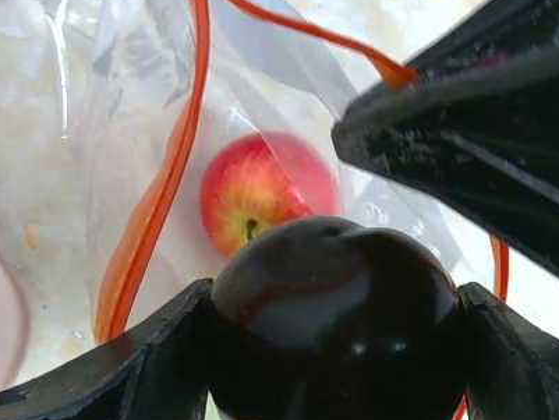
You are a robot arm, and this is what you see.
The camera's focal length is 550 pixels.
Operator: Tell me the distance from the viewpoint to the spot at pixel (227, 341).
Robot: 119 mm
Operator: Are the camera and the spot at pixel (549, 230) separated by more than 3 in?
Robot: yes
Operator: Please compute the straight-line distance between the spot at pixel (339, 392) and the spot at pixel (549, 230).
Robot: 55 mm
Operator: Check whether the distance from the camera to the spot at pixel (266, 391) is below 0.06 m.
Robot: no
